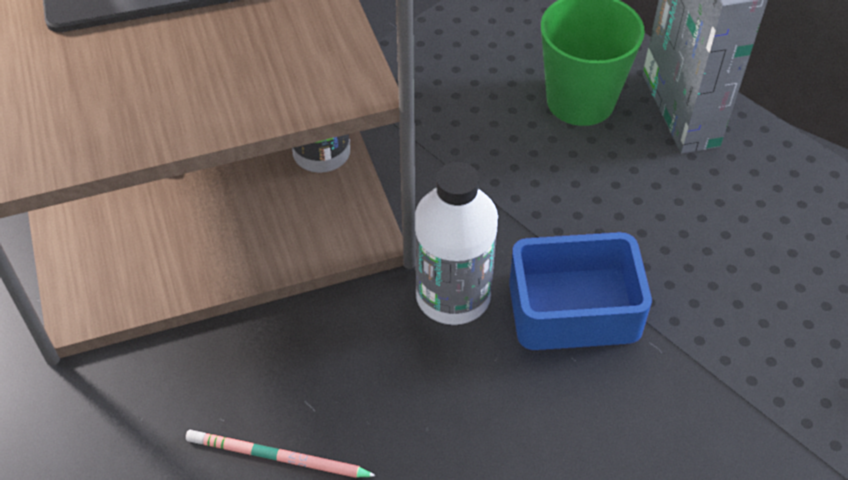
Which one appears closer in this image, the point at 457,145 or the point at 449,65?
the point at 457,145

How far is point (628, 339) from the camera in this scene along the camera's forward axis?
0.837m

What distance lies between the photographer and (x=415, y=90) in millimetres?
1011

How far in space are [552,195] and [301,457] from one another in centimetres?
32.1

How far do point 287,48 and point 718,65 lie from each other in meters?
0.354

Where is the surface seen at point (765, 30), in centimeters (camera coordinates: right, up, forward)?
(39.3, 24.1, 124.1)

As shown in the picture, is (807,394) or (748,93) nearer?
(807,394)

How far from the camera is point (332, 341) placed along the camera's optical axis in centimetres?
84.4

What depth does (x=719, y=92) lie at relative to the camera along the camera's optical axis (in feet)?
2.977

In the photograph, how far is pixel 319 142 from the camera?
2.960 ft

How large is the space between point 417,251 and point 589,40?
304mm

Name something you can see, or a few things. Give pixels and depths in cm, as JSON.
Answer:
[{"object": "bottle", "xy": [455, 246], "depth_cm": 77.4}, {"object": "cup", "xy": [593, 40], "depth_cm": 98.7}]

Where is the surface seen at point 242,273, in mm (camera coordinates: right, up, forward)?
(-146, -27, 867)

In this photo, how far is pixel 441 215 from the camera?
2.524ft

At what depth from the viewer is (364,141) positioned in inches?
38.32

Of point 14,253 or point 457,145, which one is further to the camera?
point 457,145

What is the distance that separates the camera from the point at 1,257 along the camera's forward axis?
72.3cm

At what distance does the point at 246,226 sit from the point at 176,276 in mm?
72
